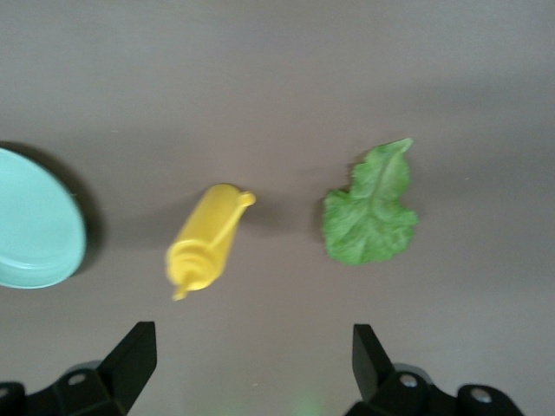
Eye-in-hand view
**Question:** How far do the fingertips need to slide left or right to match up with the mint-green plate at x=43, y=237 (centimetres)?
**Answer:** Maybe 29.7 cm left.

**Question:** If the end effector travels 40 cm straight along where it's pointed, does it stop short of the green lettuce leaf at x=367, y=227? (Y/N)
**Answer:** N

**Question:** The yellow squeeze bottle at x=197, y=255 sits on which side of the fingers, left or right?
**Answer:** Hmm, left.

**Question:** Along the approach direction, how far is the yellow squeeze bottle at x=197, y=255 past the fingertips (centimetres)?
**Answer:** 11.4 cm more.

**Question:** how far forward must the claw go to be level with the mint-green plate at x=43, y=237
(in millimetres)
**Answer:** The mint-green plate at x=43, y=237 is 278 mm ahead.

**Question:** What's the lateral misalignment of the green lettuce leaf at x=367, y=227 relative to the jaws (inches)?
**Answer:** Something like 4.7 in right.

